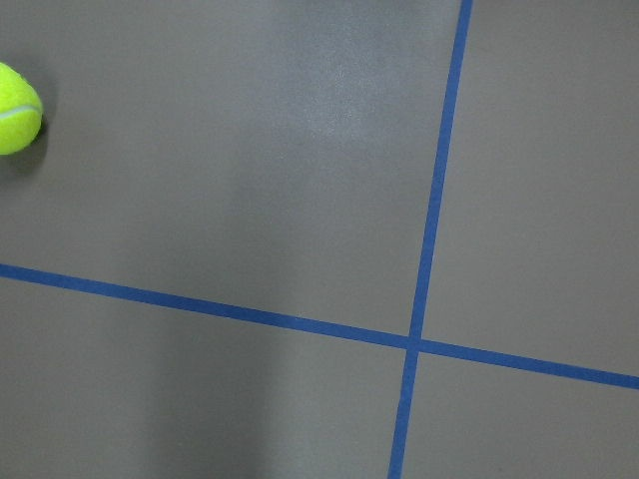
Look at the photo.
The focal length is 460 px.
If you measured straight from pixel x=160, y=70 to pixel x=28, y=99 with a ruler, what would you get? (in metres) 0.102
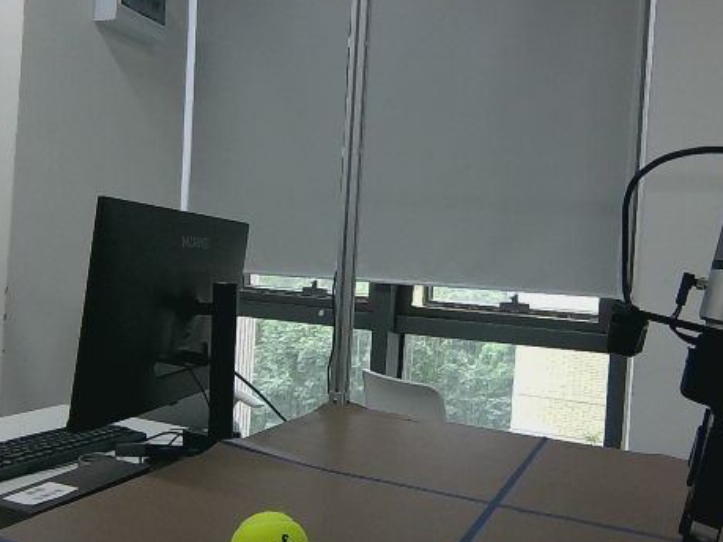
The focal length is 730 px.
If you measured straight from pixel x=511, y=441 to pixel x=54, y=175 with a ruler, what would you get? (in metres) 1.721
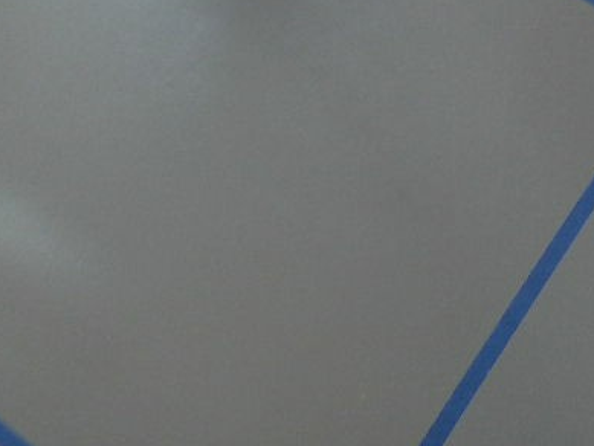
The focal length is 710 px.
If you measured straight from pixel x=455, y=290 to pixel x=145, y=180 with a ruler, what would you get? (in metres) 0.183
